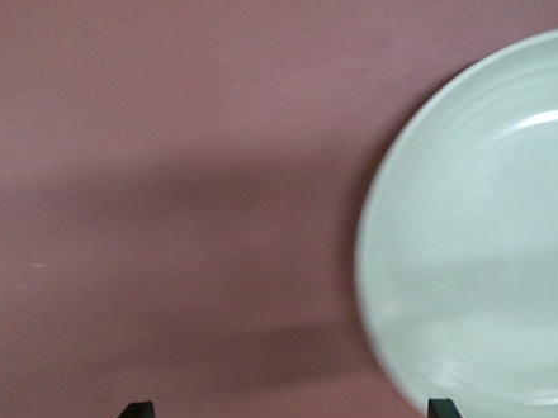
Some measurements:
> I want to know how far the point at x=377, y=378 is from the camera.
[A] 17.6 cm [B] 25.1 cm
[B]
> depth from camera for the point at x=46, y=329
[A] 26.4 cm [B] 61.7 cm [C] 94.4 cm [D] 40.4 cm
[A]
> Tell me the distance between the camera and the point at x=303, y=250.
[A] 14.1 cm [B] 24.3 cm [C] 41.9 cm [D] 72.3 cm
[B]
> What depth would a depth sensor at the camera report for the point at x=126, y=350?
[A] 13.8 cm [B] 26.2 cm [C] 7.2 cm
[B]
> What's the camera depth reading for the point at x=355, y=253?
[A] 47.9 cm [B] 95.4 cm [C] 190.1 cm [D] 24.0 cm
[D]
> Next, the distance between the point at x=377, y=378 and the point at x=76, y=63.
[A] 37.2 cm [B] 65.0 cm [C] 21.3 cm
[C]
